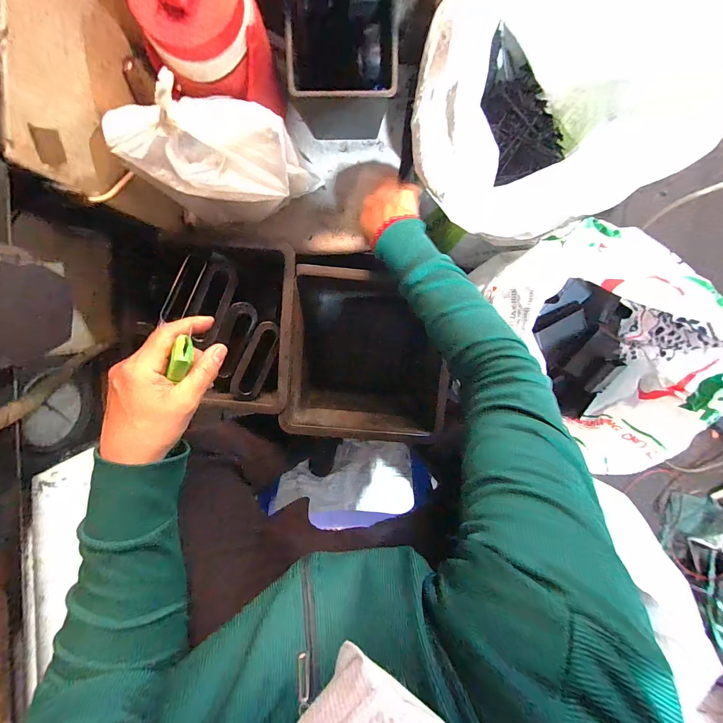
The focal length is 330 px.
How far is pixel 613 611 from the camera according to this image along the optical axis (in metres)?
0.161

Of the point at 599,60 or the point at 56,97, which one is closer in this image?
the point at 56,97

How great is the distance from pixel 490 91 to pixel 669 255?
472mm

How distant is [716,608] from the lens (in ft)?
3.082

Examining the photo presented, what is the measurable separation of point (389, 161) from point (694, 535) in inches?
59.11

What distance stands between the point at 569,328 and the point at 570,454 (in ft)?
1.568

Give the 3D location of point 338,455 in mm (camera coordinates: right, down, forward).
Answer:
(-72, 301, 1044)

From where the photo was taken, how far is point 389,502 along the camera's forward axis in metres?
1.041

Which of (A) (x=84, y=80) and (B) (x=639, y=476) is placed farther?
(B) (x=639, y=476)

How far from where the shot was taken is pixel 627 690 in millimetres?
143

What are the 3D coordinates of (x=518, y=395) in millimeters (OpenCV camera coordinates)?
(144, 31, 299)

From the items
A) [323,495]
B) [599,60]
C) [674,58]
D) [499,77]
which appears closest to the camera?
[674,58]

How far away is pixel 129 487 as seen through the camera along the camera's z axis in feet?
0.930

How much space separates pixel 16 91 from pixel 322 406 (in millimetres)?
502

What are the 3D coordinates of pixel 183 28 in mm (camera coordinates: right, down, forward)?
(-181, -338, 331)

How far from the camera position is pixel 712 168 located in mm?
874

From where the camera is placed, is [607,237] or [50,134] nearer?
[50,134]

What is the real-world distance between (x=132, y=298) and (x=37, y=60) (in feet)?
0.873

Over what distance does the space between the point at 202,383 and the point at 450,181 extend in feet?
1.430

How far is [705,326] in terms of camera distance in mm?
467

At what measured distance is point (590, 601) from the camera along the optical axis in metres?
0.163

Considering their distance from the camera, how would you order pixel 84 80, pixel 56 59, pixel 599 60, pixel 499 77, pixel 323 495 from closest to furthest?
pixel 56 59 < pixel 84 80 < pixel 599 60 < pixel 499 77 < pixel 323 495

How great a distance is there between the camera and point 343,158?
1.692 ft
